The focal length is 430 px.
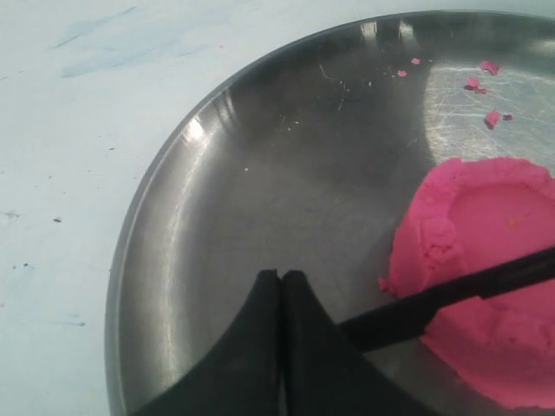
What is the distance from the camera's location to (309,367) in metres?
0.072

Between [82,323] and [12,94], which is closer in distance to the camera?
[82,323]

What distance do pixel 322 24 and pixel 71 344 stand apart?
0.215 meters

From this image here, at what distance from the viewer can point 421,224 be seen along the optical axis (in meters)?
0.127

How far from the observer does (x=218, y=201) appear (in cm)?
17.9

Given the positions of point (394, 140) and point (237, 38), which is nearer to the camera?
point (394, 140)

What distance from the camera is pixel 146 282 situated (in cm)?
14.7

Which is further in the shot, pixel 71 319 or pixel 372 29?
pixel 372 29

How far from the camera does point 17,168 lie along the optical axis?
0.204 meters

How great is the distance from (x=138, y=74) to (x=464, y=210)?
0.638ft

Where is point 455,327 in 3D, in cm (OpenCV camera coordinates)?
(4.5, 3.4, 10.7)

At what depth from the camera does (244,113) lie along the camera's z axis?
20.0cm

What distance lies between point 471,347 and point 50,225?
0.164 m

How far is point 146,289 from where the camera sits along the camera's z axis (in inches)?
5.72

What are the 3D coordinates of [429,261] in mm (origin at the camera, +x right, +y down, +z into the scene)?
(43, 20, 120)

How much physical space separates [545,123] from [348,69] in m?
0.091

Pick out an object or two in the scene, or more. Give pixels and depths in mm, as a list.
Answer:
- dough (486,260): 115 mm
- plate (225,174): 186 mm
- knife (452,292): 111 mm

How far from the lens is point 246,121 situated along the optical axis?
0.199 meters
